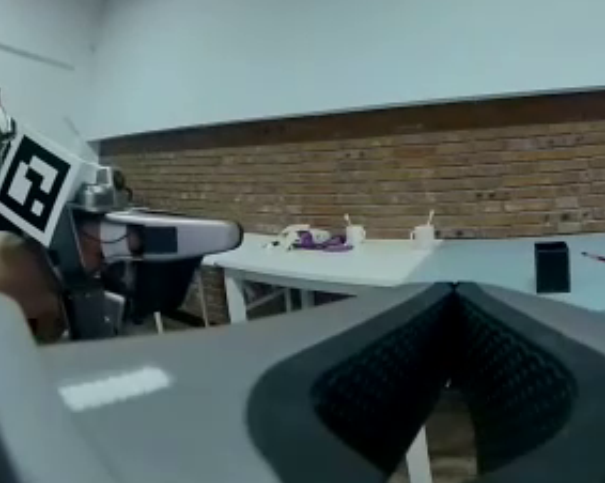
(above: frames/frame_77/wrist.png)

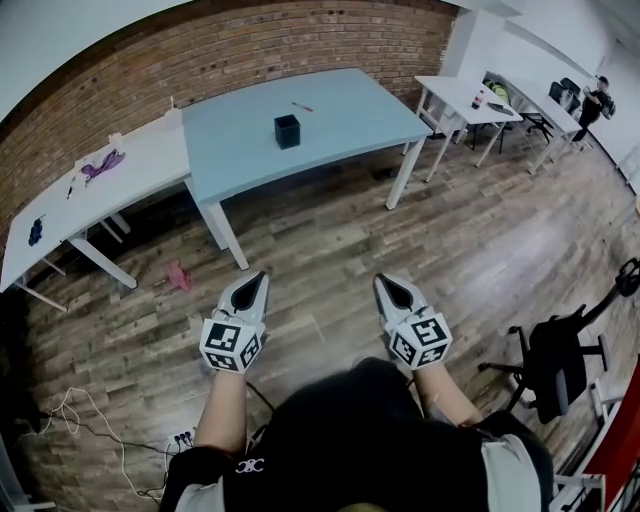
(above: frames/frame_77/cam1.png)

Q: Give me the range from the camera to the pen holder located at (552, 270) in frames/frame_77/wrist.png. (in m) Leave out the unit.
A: 0.65
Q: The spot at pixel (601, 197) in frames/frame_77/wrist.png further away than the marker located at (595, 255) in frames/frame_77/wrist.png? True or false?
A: True
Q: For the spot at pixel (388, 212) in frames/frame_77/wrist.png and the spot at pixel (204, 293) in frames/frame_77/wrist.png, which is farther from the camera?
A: spot at pixel (204, 293) in frames/frame_77/wrist.png
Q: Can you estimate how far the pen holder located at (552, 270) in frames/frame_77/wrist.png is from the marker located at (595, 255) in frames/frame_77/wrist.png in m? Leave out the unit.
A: 0.35
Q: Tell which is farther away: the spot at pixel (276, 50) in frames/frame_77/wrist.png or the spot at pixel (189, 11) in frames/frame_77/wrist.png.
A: spot at pixel (189, 11) in frames/frame_77/wrist.png
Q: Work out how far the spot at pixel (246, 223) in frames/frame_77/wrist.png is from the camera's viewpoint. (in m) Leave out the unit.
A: 2.16
